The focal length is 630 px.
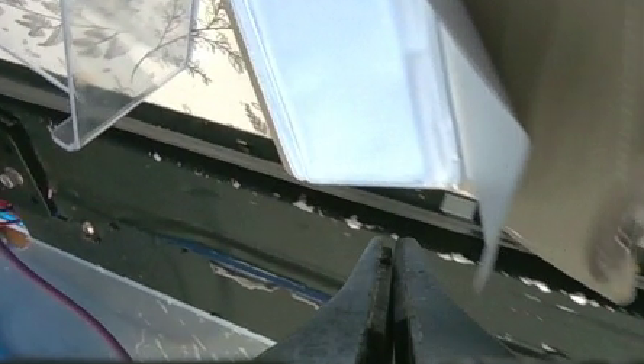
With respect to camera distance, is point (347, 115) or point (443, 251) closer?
point (347, 115)

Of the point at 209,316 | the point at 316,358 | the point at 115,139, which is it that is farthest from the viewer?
the point at 209,316

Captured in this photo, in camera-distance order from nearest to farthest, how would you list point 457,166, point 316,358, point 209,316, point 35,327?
1. point 316,358
2. point 457,166
3. point 209,316
4. point 35,327

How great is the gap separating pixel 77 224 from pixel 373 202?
0.228 m

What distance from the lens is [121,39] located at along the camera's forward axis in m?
0.283

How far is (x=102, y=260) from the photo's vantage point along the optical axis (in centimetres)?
43.5

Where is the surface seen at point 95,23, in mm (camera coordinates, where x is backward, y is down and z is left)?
(-283, -68, 97)

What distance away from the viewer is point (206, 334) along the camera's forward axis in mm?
426

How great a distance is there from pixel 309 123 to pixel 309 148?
0.035 ft

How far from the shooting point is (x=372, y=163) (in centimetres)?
23.0

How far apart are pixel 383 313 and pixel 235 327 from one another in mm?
313

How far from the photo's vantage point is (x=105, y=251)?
42.5 cm

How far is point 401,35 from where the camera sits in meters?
0.197

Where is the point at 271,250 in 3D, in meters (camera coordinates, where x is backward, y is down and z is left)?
(-0.330, 0.035, 0.025)

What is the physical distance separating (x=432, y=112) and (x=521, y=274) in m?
0.082

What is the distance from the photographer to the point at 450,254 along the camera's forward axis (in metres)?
0.259

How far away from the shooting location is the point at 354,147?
229 mm

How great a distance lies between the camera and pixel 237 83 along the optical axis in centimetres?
26.5

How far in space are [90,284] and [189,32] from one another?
27.6cm

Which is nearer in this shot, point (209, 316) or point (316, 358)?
point (316, 358)

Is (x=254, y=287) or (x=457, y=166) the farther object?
(x=254, y=287)

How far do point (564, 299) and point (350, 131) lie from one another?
0.355 ft

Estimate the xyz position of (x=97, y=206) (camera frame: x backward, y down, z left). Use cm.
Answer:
(-39.5, 1.5, 13.3)
